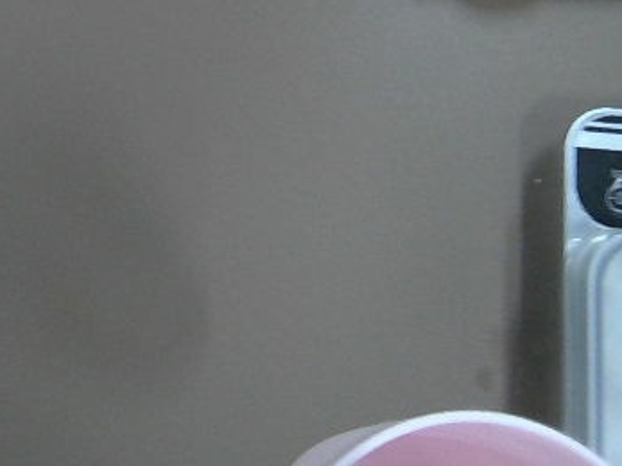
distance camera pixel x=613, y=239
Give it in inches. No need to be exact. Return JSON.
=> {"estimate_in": 14}
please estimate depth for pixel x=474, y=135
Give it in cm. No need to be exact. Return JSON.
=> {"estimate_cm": 37}
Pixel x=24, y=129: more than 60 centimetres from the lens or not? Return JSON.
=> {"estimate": false}
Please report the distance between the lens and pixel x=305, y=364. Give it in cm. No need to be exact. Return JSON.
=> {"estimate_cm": 35}
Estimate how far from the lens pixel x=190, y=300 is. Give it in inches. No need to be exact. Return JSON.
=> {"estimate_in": 13}
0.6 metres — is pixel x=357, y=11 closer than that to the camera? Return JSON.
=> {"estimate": true}
